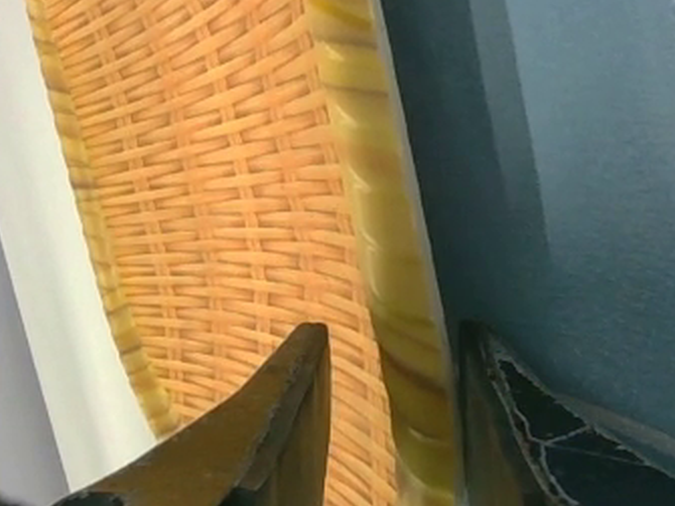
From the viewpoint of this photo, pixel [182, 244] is twenty-five centimetres away.
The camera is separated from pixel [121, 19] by twenty-four centimetres.
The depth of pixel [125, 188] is twenty-seven centimetres.
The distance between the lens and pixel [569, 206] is twelve centimetres.
